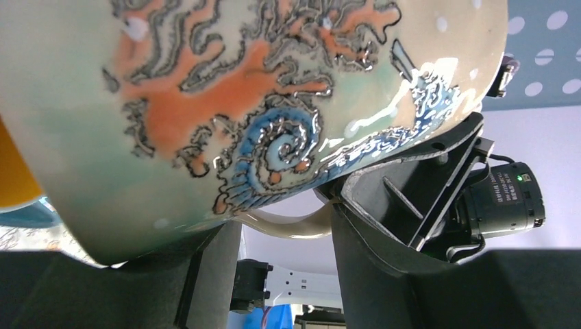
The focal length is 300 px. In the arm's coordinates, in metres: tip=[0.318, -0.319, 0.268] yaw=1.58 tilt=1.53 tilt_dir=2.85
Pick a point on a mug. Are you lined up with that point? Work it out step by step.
Mug: pixel (190, 107)
Spot straight below the gripper: (287, 204)
Gap right in the picture ~ -0.094 m
Gap up in the picture ~ -0.004 m
Picture right, in the arm's axes = (cos(yaw), sin(yaw)) = (cos(1.58), sin(1.58)) = (-0.009, 1.000)
Picture up, in the arm's axes = (-sin(yaw), cos(yaw)) = (-1.000, -0.009)
Move = gap right * picture right + gap up * picture up = -0.094 * (-0.009, 1.000) + (-0.004) * (-1.000, -0.009) = (0.005, -0.094) m
New position = tip + move = (0.318, -0.319) + (0.005, -0.094) = (0.323, -0.413) m
Length of the move = sqrt(0.005**2 + (-0.094)**2) = 0.094 m
Lined up (within 0.02 m)? 0.094 >= 0.02, so no
